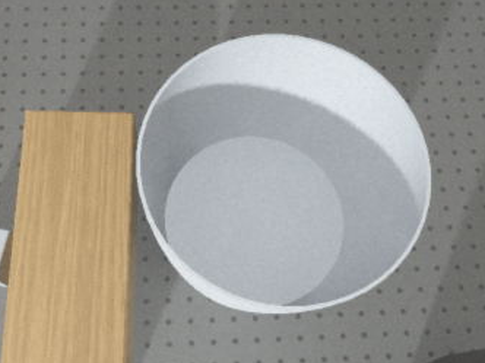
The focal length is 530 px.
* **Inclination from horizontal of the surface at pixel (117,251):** 0 degrees
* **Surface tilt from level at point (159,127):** 85 degrees
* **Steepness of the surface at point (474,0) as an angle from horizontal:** 0 degrees
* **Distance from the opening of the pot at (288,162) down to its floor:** 0.08m
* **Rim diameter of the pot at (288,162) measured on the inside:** 0.12m
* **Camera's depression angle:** 68 degrees
